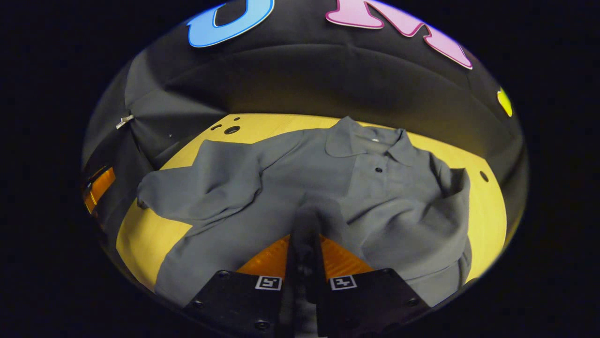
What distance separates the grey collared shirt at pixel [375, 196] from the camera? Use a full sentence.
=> In this image, the depth of the grey collared shirt at pixel [375, 196] is roughly 215 mm.
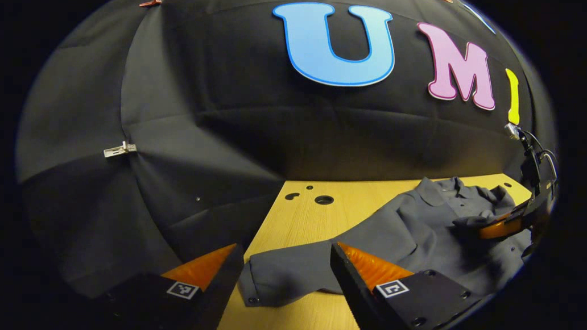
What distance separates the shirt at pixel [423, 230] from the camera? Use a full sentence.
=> In this image, the depth of the shirt at pixel [423, 230] is roughly 291 mm.
